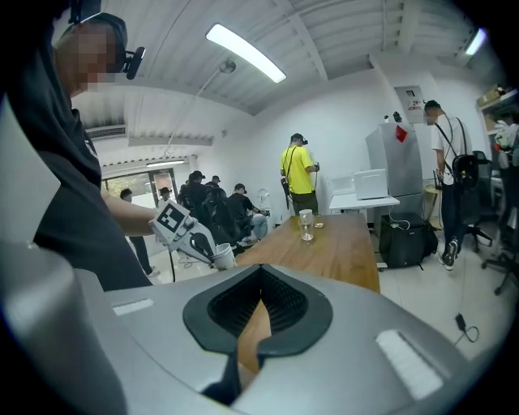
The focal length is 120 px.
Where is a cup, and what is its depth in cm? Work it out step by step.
Pixel: (224, 259)
Endpoints: (212, 259), (233, 254)
Size in pixels = sqrt((233 - 212)^2 + (259 - 254)^2) = 22 px
True size: about 6.1 cm
Distance from the camera = focal length * true size / size in pixels = 120 * 6.1 / 22 = 33.3 cm
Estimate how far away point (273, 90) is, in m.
1.916
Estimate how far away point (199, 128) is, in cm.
268.1
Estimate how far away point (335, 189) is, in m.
1.429
